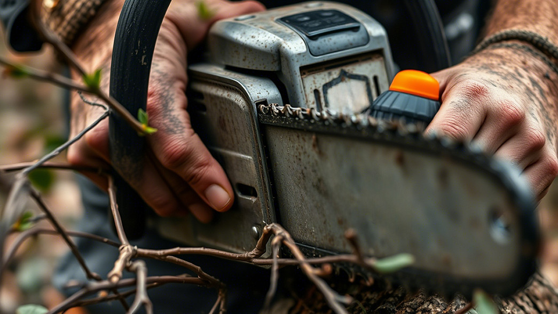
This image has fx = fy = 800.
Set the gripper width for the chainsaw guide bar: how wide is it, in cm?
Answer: 9.7 centimetres
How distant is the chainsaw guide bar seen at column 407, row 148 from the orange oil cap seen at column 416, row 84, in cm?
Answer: 12.3 centimetres
